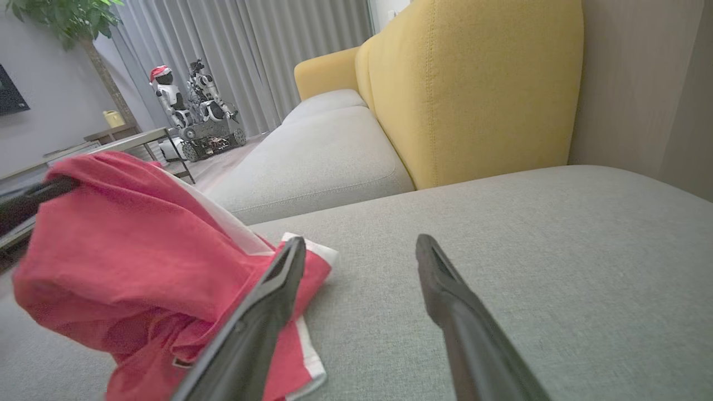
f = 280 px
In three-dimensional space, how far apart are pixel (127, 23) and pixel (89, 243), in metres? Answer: 4.41m
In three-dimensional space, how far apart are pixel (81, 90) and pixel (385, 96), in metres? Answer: 3.37m
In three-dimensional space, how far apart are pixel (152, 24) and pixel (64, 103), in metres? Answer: 1.39m
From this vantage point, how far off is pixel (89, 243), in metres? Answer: 0.18m
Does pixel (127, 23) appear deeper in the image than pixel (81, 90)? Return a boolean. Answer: True
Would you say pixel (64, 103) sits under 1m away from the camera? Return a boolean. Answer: False
